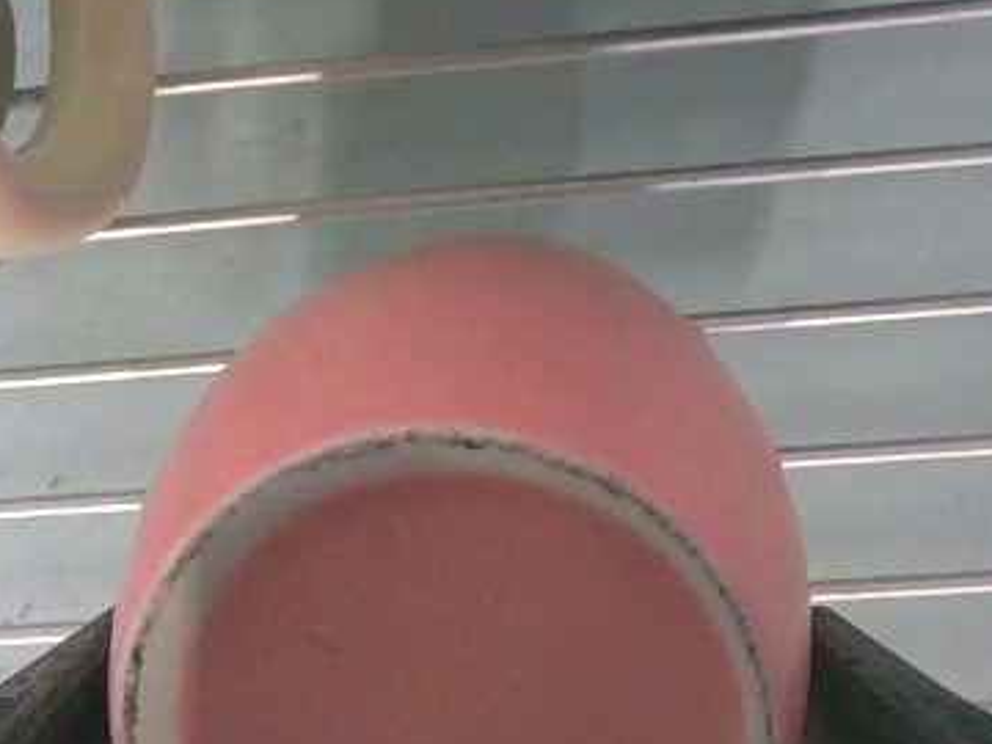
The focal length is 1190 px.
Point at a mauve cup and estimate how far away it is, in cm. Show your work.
Location: (464, 632)
Endpoints: (117, 637), (806, 637)
Span in the image = 806 - 117 = 689 px
Physical span ~ 6.2 cm
Distance from the camera = focal length * physical span / span in the image = 1190 * 6.2 / 689 = 10.7 cm
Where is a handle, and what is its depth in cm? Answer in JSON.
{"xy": [1, 205], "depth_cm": 14.3}
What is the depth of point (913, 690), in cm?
11.2
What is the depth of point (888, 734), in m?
0.107
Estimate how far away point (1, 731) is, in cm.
10.0
